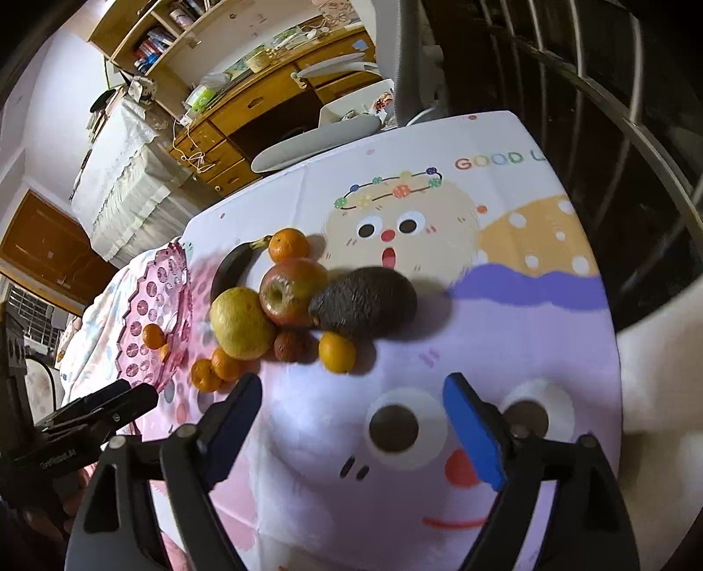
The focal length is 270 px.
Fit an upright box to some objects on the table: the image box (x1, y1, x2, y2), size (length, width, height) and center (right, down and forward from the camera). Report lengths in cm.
1. dark avocado: [308, 266, 417, 340]; [7.8, 4.4, 5.5]; [1.4, 2.3, 20.8] cm

